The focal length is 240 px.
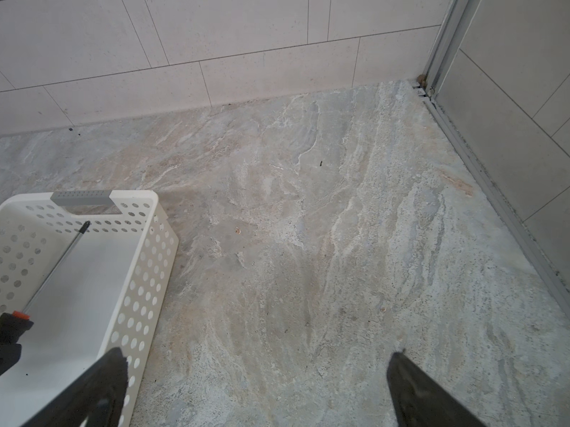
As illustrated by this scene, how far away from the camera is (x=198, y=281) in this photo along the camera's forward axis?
0.30 meters

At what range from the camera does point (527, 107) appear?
35.5cm

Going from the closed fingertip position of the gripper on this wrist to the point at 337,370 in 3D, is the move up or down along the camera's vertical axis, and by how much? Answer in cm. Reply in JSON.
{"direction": "down", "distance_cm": 9.3}

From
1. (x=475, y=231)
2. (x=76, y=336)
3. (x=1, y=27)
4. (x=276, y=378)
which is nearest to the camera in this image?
(x=276, y=378)

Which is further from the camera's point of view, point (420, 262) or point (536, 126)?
point (536, 126)

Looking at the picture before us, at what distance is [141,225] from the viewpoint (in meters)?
0.31

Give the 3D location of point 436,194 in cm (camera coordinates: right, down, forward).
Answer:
(20.9, -2.4, 34.8)

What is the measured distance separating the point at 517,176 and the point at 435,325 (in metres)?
0.27

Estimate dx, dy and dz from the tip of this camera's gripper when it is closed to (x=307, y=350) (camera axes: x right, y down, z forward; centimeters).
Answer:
(2.8, 8.1, 15.6)

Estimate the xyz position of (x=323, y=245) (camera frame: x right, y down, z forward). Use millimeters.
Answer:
(49, 40, 315)

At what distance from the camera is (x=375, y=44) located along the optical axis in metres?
0.48

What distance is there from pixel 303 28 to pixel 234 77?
154 mm

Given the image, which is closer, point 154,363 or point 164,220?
point 154,363

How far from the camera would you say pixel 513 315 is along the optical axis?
26.0 cm

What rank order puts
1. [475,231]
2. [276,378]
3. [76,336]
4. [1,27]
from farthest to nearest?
[1,27], [475,231], [76,336], [276,378]

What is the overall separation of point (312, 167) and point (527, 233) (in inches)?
12.40

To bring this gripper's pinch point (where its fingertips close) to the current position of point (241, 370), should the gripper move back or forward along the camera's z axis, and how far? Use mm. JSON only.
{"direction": "forward", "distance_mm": 148}

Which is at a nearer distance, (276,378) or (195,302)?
(276,378)

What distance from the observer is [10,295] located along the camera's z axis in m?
0.28

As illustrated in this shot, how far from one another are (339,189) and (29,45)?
60.3cm

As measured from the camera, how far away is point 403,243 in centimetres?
31.0

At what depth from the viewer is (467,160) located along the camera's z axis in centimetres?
39.7

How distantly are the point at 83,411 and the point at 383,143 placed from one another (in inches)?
17.41

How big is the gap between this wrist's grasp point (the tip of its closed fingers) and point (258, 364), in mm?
179

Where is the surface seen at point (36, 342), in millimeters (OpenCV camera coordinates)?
(-300, 145, 265)

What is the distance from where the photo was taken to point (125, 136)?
1.576 ft

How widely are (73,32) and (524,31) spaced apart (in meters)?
0.71
